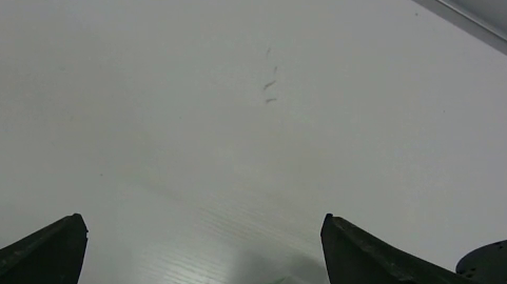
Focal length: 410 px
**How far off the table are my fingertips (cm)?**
22.5 centimeters

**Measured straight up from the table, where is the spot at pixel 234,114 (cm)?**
0.0 centimeters

